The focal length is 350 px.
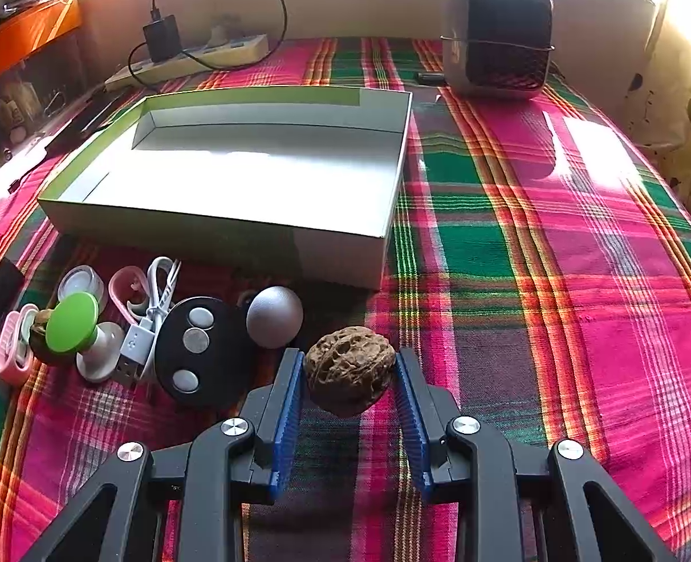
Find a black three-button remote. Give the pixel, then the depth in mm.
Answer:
(194, 351), 124 mm

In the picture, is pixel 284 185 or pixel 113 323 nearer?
pixel 113 323

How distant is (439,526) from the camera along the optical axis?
0.10 meters

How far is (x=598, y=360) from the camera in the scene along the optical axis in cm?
13.3

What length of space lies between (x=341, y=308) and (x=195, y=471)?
10.5 centimetres

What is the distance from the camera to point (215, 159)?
0.24m

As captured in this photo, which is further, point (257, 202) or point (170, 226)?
point (257, 202)

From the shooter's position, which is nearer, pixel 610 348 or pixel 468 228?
pixel 610 348

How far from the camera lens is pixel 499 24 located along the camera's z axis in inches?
9.10

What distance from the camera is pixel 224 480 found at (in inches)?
2.36

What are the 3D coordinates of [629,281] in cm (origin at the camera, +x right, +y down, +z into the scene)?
(17.0, 0.1, 15.9)

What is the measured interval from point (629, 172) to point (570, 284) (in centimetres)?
18.6

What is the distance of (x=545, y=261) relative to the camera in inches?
6.71

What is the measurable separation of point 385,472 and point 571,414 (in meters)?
0.08

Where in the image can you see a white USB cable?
(151, 311)

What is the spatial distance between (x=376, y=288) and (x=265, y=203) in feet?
0.29

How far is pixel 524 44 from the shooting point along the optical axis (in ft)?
0.80

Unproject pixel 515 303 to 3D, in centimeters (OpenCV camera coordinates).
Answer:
(8.2, 1.1, 15.6)

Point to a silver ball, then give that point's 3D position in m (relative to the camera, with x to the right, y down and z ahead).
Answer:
[275, 317], at (-0.027, 0.014, 0.133)

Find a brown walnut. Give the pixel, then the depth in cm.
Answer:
(351, 374), 10.4 cm

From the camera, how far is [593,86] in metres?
0.45

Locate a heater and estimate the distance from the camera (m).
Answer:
(499, 37), 0.242 m
